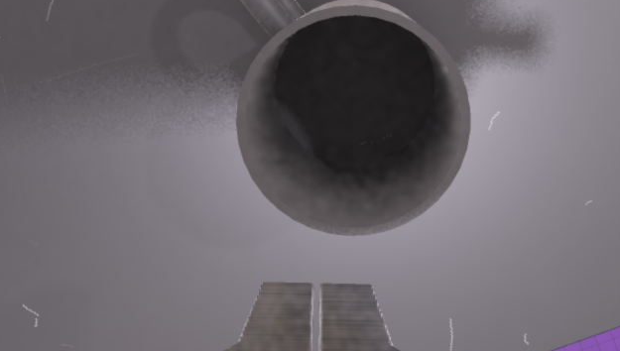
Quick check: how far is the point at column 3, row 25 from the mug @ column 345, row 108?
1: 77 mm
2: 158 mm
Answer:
2
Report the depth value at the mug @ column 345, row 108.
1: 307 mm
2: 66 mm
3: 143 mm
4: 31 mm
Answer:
1
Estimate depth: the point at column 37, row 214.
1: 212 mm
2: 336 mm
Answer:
2
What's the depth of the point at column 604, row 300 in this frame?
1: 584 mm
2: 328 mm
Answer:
2
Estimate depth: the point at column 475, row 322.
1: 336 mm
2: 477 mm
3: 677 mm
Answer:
1
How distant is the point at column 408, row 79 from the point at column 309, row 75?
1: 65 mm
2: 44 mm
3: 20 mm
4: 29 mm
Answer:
2
